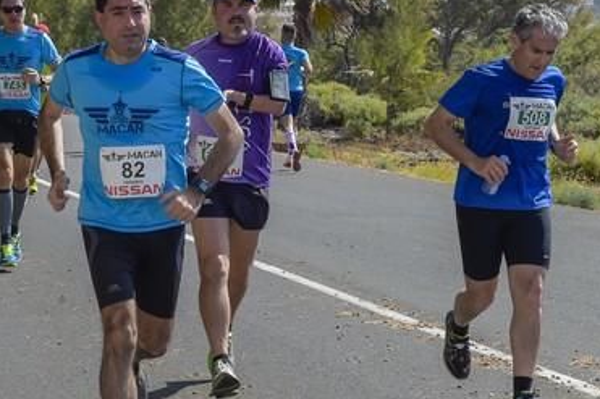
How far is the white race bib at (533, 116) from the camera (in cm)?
648.4
